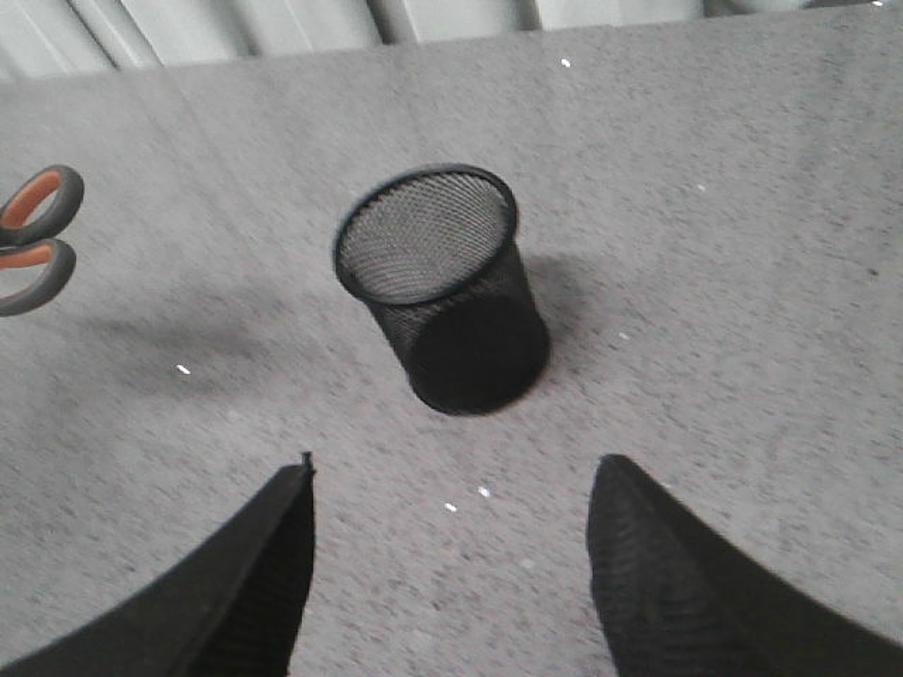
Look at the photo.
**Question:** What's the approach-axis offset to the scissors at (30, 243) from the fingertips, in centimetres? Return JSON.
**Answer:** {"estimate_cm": 21.2}

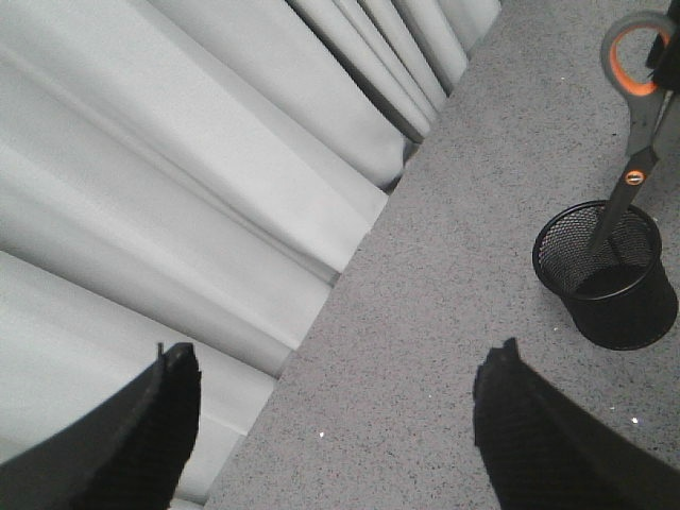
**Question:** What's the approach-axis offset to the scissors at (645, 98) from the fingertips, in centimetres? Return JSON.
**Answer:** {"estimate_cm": 21.9}

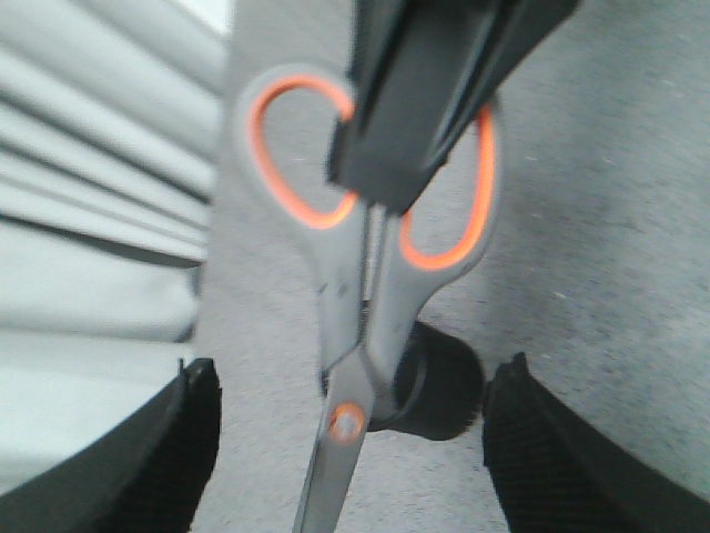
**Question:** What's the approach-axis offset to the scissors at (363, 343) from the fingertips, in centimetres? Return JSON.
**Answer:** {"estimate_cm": 4.0}

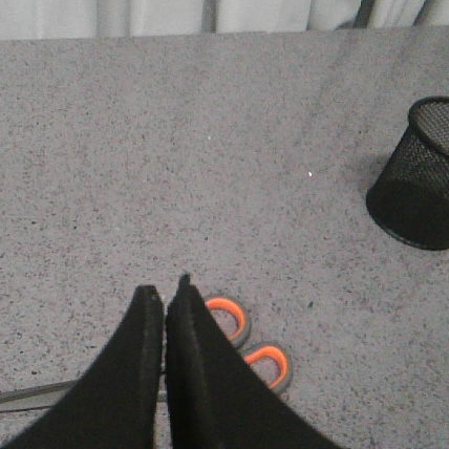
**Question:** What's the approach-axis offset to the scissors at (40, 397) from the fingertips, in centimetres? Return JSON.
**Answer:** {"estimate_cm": 13.9}

